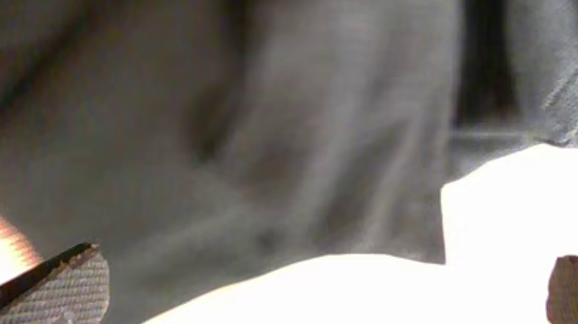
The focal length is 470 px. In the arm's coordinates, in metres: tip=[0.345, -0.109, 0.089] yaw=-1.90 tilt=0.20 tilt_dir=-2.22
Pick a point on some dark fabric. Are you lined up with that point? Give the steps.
Dark fabric: at (240, 39)
Spot straight below the gripper: (280, 71)
Gap right in the picture ≈ -0.014 m
Gap up in the picture ≈ 0.020 m
Picture right, in the arm's axes = (cos(yaw), sin(yaw)) = (cos(-1.90), sin(-1.90)) = (-0.323, -0.946)
Picture up, in the arm's axes = (-sin(yaw), cos(yaw)) = (0.946, -0.323)
Move = gap right * picture right + gap up * picture up = -0.014 * (-0.323, -0.946) + 0.020 * (0.946, -0.323) = (0.023, 0.007) m
New position = tip + move = (0.345, -0.109) + (0.023, 0.007) = (0.368, -0.102) m
Distance to move = sqrt(0.023^2 + 0.007^2) = 0.024 m
Lined up (within 0.02 m)? 0.024 >= 0.02, so no
